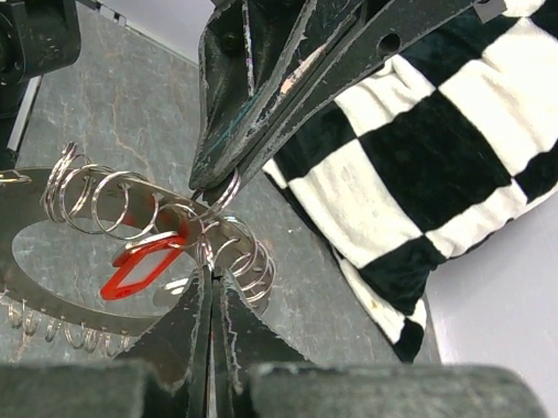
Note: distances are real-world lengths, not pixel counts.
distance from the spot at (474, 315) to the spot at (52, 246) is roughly 68.4 cm
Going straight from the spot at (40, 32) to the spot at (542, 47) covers 56.7 cm.
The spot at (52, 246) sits 43.7 cm from the camera.
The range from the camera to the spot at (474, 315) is 83.1 cm.
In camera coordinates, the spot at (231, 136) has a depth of 15.6 cm.
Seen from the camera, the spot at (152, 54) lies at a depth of 66.9 cm.
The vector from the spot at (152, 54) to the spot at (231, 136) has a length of 57.5 cm.
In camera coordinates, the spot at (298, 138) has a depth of 71.1 cm.
